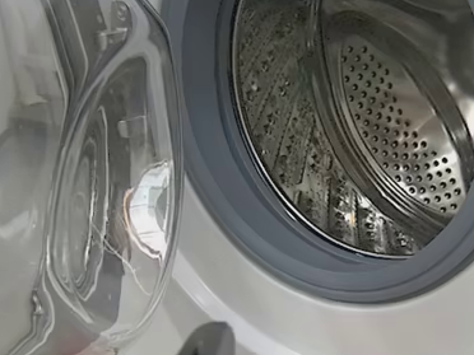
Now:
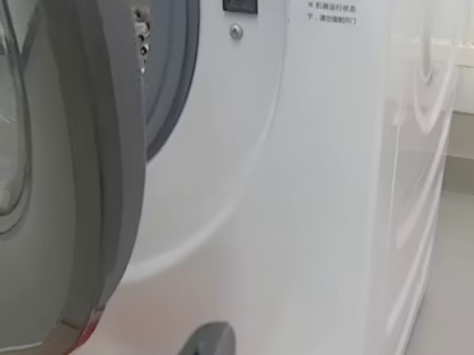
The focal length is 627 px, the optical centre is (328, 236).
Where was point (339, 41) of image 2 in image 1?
out of view
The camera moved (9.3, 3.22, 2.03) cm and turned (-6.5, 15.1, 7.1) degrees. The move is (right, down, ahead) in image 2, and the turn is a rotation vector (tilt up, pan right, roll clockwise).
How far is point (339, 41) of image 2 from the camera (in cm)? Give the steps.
Same point in image 1: out of view, so can't triangulate
Depth by eye ≈ 34.5 cm
